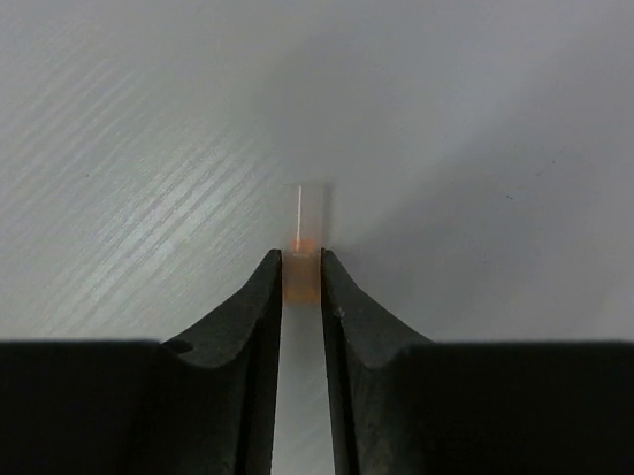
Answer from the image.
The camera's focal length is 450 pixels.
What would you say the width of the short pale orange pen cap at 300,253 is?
About 0.012 meters across.
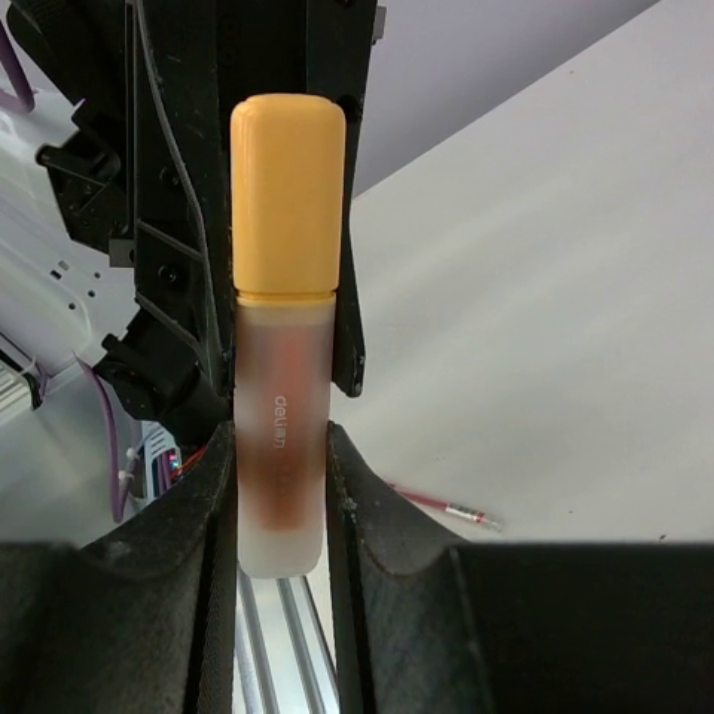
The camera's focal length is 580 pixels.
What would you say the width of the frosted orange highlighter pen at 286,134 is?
About 0.021 meters across.
